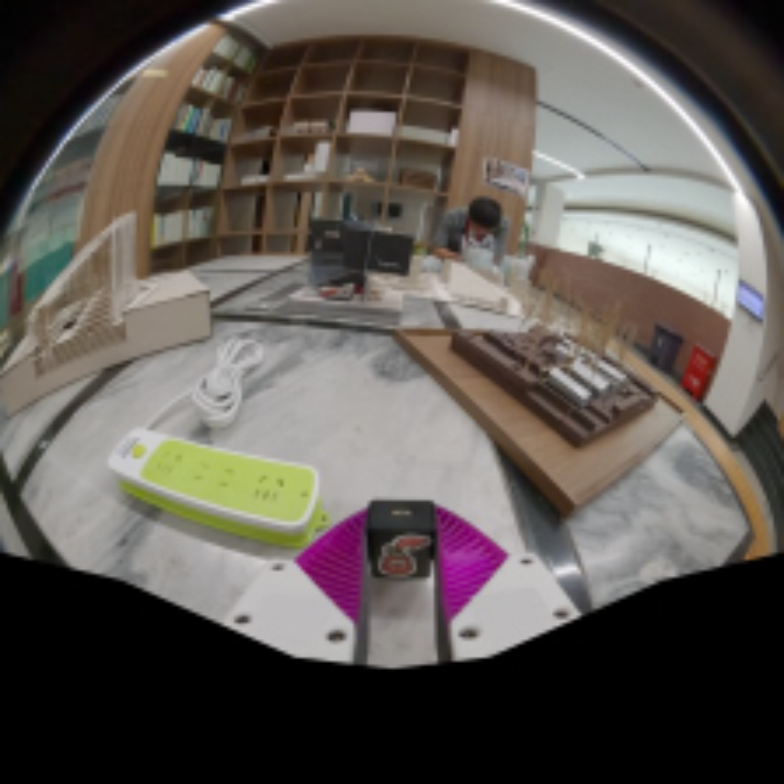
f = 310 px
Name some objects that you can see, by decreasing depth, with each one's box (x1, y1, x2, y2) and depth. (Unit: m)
white architectural model: [441, 259, 518, 315]; 1.070 m
brown architectural model: [452, 326, 658, 448]; 0.377 m
wooden board: [396, 329, 682, 518]; 0.281 m
green white power strip: [108, 427, 329, 546]; 0.188 m

